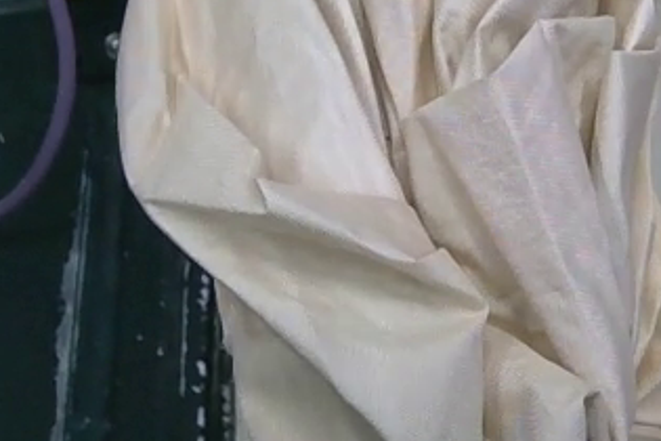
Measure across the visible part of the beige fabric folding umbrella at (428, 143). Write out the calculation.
True size ≈ 6.9 cm
Edge pixels: (125, 145), (647, 142)
Size in pixels = √((647 - 125)² + (145 - 142)²) = 522 px
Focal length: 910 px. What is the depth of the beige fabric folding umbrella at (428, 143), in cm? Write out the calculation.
Depth = focal length × true size / size in pixels = 910 × 6.9 / 522 = 12.0 cm
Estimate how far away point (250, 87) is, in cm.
11.3
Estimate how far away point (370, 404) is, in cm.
9.5
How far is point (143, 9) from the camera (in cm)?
12.1
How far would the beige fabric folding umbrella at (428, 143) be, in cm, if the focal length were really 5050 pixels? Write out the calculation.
Depth = focal length × true size / size in pixels = 5050 × 6.9 / 522 = 66.8 cm
